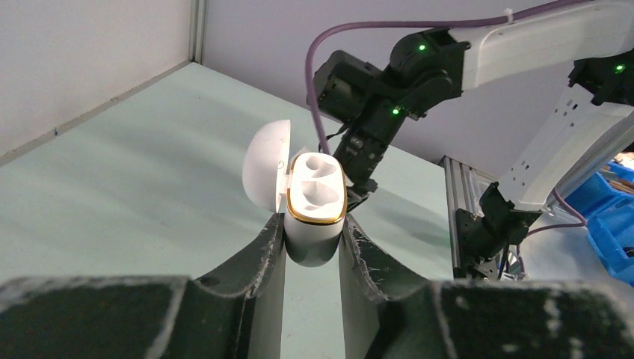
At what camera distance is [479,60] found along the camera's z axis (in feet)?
1.111

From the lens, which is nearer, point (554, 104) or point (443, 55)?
point (443, 55)

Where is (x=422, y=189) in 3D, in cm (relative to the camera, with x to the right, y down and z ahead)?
(23.2, 2.2, 72.8)

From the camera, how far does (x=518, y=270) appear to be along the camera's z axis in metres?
0.616

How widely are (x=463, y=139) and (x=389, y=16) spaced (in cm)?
35.9

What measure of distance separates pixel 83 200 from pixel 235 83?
1.542 feet

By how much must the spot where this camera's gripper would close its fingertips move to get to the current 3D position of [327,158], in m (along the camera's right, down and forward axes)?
(0.005, -0.028, -0.018)

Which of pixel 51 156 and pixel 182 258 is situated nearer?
pixel 182 258

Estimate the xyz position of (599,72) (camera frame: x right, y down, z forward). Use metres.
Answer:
(0.339, -0.129, 0.386)

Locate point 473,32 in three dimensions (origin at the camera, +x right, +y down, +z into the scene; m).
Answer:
(0.165, -0.157, 0.341)

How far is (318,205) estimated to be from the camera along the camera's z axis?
0.116 meters

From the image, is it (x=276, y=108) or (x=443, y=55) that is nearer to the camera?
(x=443, y=55)

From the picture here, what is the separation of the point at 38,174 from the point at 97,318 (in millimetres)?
573

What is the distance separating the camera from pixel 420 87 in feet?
1.142

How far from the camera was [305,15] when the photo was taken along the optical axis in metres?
0.749

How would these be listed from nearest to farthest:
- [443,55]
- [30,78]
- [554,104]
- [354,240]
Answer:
[354,240]
[443,55]
[30,78]
[554,104]

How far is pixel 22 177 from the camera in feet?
1.465

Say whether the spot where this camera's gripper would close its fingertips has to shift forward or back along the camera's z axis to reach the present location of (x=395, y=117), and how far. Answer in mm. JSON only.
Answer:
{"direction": "forward", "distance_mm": 230}

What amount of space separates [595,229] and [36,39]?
3.775 ft

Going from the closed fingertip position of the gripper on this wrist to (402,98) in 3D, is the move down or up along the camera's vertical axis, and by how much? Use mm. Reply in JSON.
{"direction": "up", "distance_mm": 110}

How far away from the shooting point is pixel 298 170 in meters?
0.124

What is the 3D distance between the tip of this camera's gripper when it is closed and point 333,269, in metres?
0.367

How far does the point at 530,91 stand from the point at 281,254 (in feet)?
2.694

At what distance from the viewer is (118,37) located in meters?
0.592

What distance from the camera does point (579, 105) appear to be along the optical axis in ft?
1.358

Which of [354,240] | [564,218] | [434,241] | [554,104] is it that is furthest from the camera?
[564,218]

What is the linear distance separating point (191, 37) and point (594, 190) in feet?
3.619
